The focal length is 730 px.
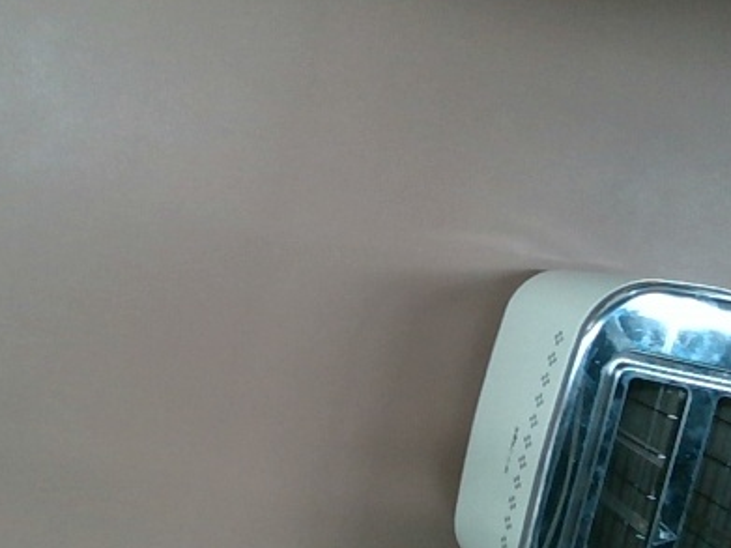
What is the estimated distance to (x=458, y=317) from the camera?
23.16 inches

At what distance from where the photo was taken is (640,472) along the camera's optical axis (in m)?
0.432

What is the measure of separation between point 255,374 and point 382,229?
154mm

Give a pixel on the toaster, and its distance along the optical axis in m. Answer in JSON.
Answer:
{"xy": [657, 479], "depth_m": 0.425}

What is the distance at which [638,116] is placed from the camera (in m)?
0.594

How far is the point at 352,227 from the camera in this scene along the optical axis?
1.892ft

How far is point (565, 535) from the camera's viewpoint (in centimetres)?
41.6

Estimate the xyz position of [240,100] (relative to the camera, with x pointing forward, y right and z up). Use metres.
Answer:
(0.564, -0.098, 0.135)

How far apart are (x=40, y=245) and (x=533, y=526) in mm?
415

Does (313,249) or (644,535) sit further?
(313,249)

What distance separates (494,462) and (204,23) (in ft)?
1.285

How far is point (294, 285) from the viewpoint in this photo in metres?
0.574

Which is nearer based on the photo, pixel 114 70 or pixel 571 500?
pixel 571 500

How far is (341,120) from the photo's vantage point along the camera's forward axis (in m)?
0.572

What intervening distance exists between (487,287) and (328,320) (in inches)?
5.11

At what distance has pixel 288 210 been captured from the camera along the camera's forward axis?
57.1 cm

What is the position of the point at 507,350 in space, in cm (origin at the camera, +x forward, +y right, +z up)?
(54.0, 10.3, -5.7)
